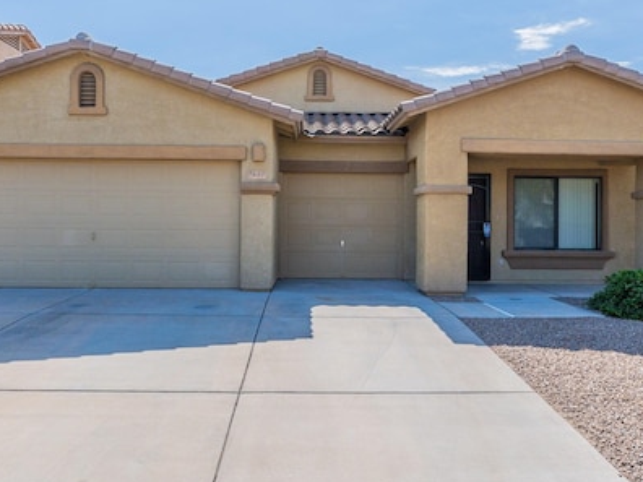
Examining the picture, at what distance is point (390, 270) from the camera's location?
526 inches

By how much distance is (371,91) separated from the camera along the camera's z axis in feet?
55.0

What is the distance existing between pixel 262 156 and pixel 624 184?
7.93m

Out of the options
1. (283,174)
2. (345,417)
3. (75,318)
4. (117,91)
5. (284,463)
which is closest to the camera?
(284,463)

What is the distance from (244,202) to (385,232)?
3574mm

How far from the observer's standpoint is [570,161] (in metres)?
13.0

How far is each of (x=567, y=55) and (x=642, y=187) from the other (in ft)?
10.3

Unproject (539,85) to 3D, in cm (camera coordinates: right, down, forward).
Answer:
(395, -283, 1116)

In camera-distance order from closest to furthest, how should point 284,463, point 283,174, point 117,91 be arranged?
point 284,463, point 117,91, point 283,174

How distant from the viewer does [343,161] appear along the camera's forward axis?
13226mm

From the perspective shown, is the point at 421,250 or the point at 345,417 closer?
the point at 345,417

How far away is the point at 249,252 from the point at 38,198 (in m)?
4.07

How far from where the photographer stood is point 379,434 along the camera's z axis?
4812mm

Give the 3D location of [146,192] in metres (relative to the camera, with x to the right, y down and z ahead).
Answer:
(-3.27, -0.91, 11.34)

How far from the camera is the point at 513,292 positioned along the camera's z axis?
11941mm

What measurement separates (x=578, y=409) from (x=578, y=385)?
27.9 inches

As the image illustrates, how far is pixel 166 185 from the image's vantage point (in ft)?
37.3

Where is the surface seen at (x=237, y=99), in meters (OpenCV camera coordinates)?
(-1.51, -2.55, 10.95)

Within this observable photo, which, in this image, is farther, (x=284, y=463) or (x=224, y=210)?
(x=224, y=210)

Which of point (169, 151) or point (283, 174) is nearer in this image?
point (169, 151)

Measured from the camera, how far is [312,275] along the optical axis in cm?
1339

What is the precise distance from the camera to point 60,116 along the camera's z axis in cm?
1103

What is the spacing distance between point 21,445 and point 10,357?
2533mm
